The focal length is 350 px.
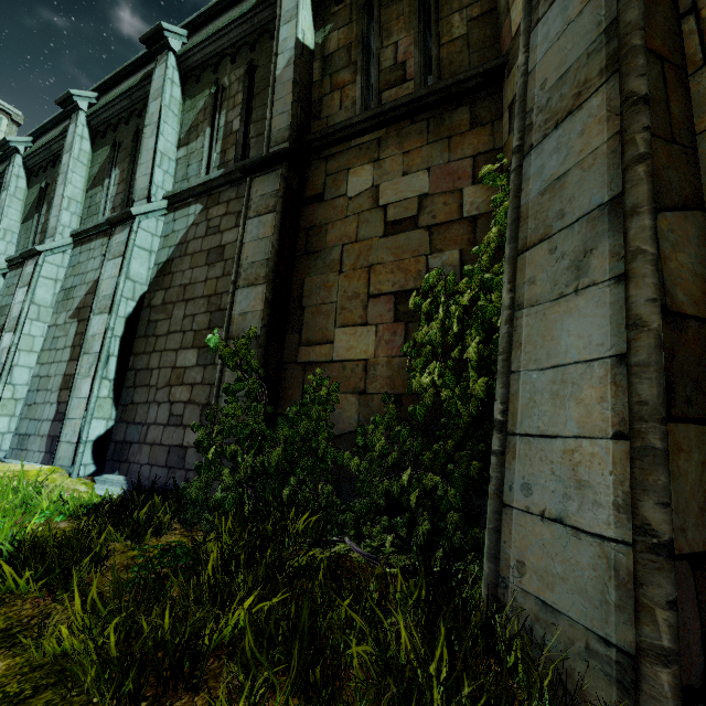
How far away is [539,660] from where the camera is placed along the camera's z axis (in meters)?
1.66

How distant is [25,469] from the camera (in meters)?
5.49

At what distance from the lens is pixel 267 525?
333cm

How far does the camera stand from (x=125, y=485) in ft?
18.0

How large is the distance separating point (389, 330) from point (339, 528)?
7.50 ft

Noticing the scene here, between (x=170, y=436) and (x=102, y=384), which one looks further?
(x=102, y=384)

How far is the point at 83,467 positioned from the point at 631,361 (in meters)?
7.34

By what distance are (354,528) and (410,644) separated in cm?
204

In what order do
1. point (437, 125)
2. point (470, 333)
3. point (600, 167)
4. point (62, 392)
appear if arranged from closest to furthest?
point (600, 167)
point (470, 333)
point (437, 125)
point (62, 392)

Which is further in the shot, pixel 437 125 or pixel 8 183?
pixel 8 183

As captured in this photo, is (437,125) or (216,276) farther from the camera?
(216,276)

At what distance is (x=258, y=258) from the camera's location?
5031 millimetres

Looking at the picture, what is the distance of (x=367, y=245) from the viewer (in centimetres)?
489

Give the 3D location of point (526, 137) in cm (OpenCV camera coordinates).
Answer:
(128, -159, 260)

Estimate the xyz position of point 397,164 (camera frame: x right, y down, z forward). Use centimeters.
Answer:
(64, -268, 504)

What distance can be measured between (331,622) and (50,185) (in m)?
14.2

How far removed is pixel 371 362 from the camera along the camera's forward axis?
14.3 feet

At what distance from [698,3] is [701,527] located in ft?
10.0

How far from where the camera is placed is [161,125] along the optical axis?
25.0 feet

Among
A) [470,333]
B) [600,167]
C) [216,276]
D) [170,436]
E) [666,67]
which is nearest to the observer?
[600,167]

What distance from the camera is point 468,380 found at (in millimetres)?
3480

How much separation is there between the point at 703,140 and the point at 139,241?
798 centimetres

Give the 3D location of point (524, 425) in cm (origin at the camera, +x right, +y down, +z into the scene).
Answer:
(100, 42, 205)
